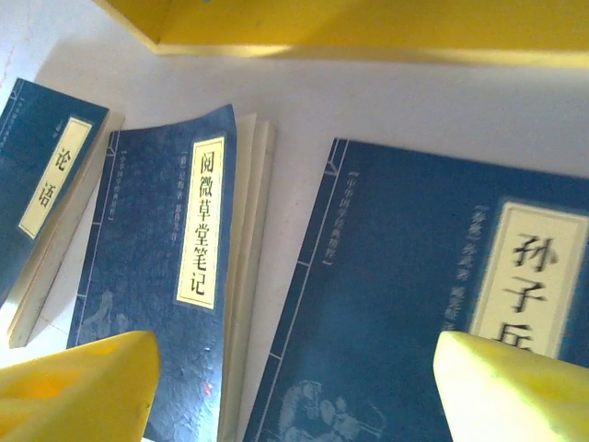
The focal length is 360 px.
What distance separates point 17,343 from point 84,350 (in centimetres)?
24.5

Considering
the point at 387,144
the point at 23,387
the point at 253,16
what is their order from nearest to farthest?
the point at 23,387 → the point at 387,144 → the point at 253,16

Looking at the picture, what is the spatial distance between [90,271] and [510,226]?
0.248 m

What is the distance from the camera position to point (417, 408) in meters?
0.155

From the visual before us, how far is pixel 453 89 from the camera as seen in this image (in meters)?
0.182

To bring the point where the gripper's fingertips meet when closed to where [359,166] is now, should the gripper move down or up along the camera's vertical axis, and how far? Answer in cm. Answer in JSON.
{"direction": "up", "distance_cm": 6.2}

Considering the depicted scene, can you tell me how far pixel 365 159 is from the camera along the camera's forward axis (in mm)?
184

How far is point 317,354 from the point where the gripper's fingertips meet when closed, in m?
0.089

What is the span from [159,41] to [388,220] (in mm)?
202

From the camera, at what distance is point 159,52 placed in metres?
0.260

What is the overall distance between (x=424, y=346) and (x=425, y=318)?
0.012m

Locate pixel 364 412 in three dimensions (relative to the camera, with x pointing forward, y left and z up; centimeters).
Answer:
(16.3, -3.3, -8.7)

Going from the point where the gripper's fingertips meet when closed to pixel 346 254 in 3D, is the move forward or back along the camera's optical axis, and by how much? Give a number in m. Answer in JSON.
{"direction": "forward", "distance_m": 0.085}

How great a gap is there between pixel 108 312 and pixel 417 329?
18.7cm

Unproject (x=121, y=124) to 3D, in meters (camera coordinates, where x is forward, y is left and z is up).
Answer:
(0.267, 0.127, 0.071)

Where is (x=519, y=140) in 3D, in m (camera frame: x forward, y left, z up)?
(0.167, -0.105, 0.037)

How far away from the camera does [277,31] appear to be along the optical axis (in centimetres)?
21.7

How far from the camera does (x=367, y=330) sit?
0.554 feet

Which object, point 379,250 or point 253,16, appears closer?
point 379,250

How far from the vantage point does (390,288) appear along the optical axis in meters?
0.168

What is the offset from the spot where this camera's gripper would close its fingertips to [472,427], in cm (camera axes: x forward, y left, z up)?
(-1.8, -3.7, -1.0)

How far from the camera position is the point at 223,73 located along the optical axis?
23.9 centimetres

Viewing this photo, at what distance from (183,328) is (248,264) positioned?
5.0cm

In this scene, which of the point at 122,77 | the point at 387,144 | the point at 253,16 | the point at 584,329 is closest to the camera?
the point at 584,329

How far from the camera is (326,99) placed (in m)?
0.207

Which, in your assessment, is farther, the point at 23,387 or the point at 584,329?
the point at 584,329

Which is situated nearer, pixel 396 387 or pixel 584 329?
pixel 584 329
